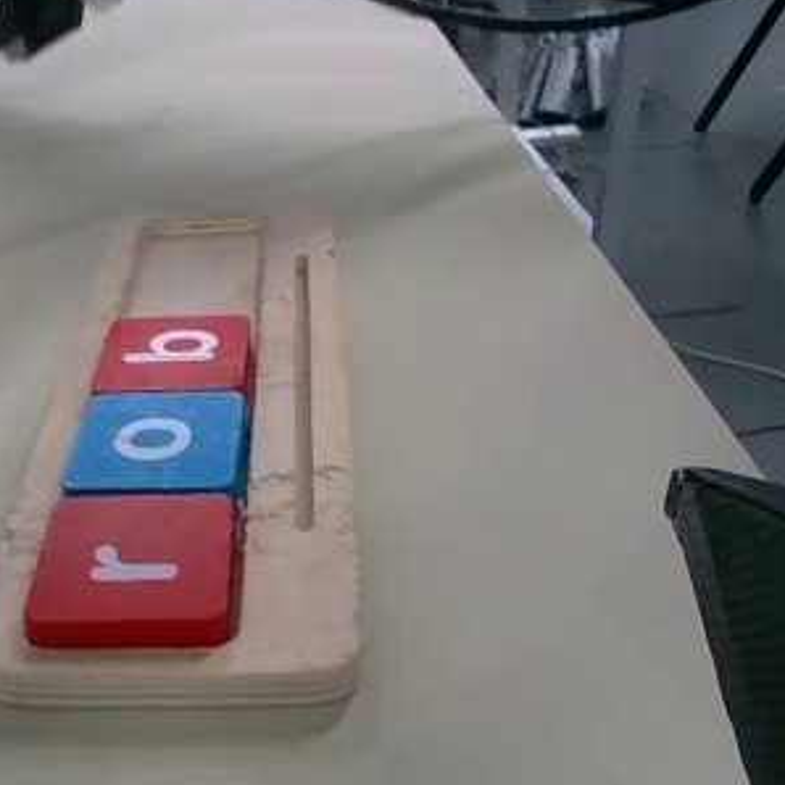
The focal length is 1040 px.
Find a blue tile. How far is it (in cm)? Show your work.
Position in the image: (162, 441)
Edges: (78, 442), (246, 445)
Span in the image = sqrt((246 - 78)^2 + (445 - 442)^2) = 168 px
True span: about 3.2 cm
Depth = focal length * true span / span in the image = 1040 * 3.2 / 168 = 19.8 cm
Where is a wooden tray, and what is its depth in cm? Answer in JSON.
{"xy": [267, 270], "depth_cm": 25.9}
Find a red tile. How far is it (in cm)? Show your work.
Position in the image: (138, 572)
Edges: (35, 572), (238, 572)
Span in the image = 238 - 35 = 203 px
True span: about 3.3 cm
Depth = focal length * true span / span in the image = 1040 * 3.3 / 203 = 16.9 cm
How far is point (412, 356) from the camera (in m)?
0.23
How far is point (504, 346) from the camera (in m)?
0.23
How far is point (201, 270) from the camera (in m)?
0.27
